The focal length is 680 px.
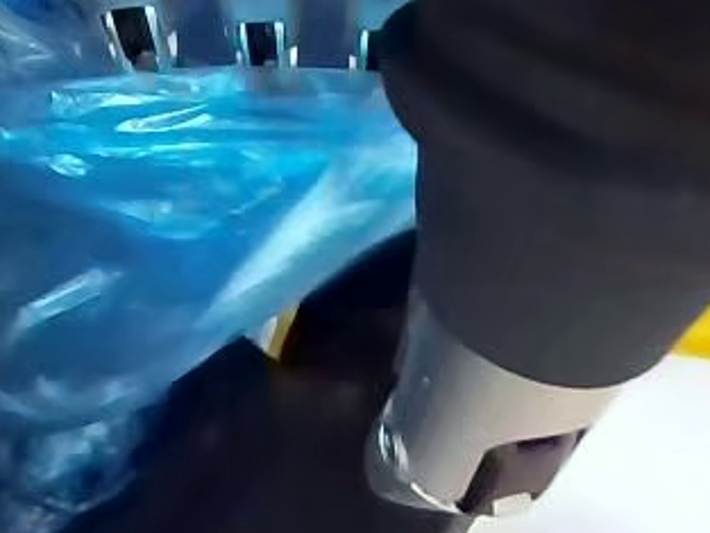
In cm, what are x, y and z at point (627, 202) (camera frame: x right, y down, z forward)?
(2.5, -0.6, 6.1)

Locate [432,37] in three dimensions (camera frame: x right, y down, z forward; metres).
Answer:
(0.008, -0.023, 0.067)

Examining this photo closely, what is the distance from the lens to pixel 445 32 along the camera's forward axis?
6.4cm

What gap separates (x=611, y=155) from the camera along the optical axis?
0.196ft

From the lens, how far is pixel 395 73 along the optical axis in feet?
0.243

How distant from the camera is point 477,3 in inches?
2.37

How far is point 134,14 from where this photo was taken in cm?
13.6

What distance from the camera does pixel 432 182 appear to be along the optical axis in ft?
0.245

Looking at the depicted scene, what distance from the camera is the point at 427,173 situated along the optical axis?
7.4 cm

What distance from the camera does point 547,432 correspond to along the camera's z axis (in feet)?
0.330

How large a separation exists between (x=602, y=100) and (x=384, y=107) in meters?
0.089

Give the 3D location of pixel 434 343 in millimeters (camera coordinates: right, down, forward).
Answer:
(10, 10, 90)

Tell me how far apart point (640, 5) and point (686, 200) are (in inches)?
0.82

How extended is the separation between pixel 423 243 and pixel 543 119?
23mm

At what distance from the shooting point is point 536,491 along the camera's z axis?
118 mm

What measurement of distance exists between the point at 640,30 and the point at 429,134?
26 mm
